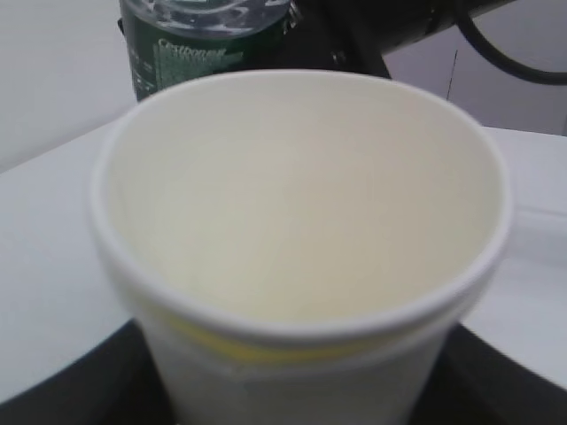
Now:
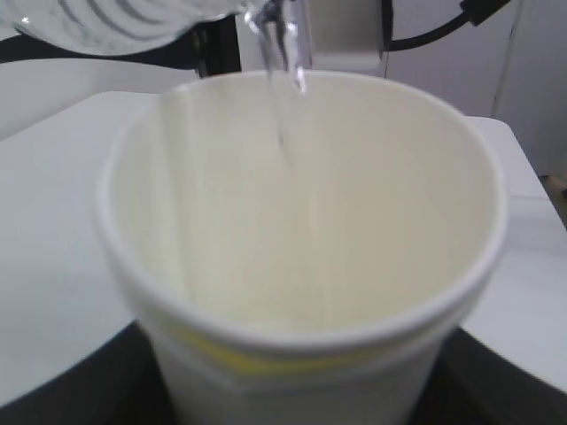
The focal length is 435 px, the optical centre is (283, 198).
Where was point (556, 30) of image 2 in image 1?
out of view
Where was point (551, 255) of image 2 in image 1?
out of view
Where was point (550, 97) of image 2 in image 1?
out of view
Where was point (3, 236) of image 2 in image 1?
[83, 219]
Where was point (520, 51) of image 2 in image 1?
out of view
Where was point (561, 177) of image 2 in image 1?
out of view
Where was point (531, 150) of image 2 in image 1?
out of view
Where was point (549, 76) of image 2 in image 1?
out of view
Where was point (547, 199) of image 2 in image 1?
out of view
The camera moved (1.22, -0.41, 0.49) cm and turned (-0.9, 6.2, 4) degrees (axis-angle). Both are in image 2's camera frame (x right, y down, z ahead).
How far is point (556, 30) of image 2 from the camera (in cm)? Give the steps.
In image 1: out of view, so can't triangulate
Depth by eye ≈ 114.6 cm
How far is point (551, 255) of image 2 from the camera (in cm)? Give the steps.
In image 1: out of view, so can't triangulate
Depth by eye ≈ 30.9 cm
